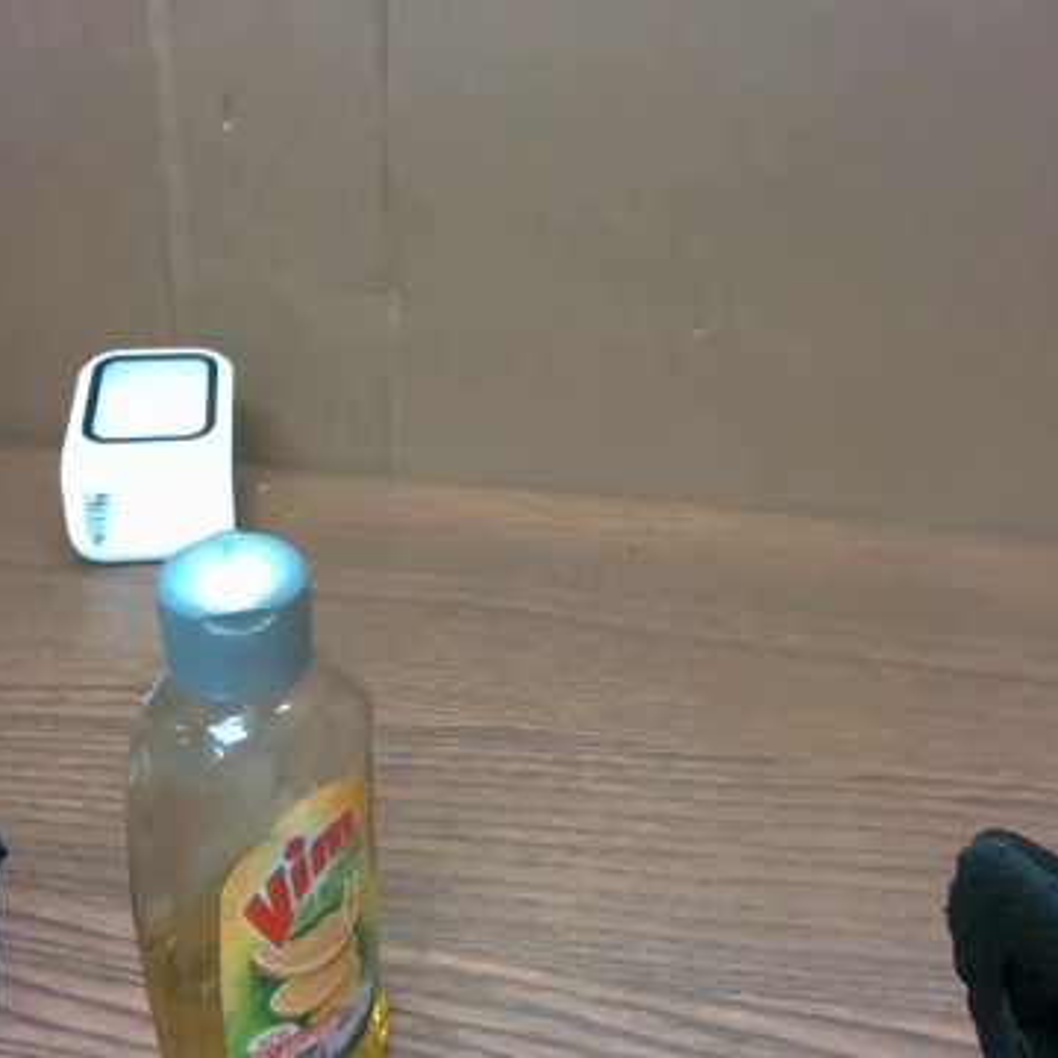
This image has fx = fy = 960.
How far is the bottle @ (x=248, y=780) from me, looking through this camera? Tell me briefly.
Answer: The depth of the bottle @ (x=248, y=780) is 198 mm.
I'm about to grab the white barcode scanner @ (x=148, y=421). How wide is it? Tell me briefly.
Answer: The white barcode scanner @ (x=148, y=421) is roughly 88 mm across.
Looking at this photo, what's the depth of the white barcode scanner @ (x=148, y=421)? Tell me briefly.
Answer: In this image, the depth of the white barcode scanner @ (x=148, y=421) is roughly 535 mm.
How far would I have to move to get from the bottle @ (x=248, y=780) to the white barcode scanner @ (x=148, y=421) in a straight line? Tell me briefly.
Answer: Measured in 3D, the distance from the bottle @ (x=248, y=780) to the white barcode scanner @ (x=148, y=421) is 383 mm.
